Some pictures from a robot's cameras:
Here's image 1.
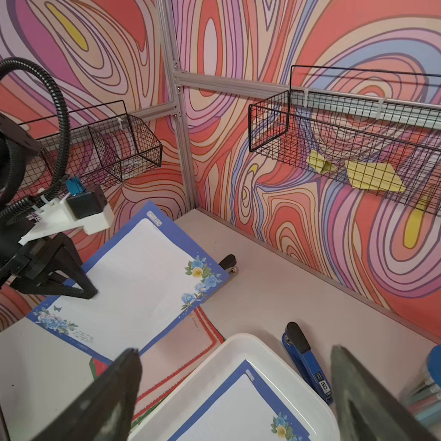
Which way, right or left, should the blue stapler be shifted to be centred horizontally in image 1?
left
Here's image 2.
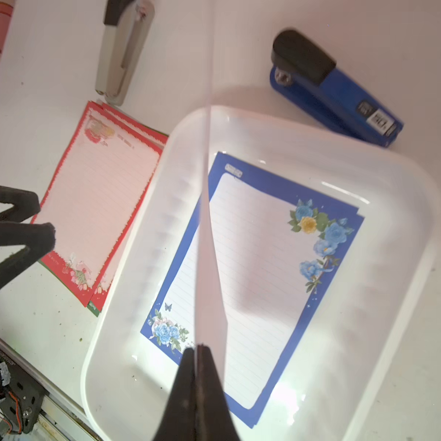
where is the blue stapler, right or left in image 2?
right
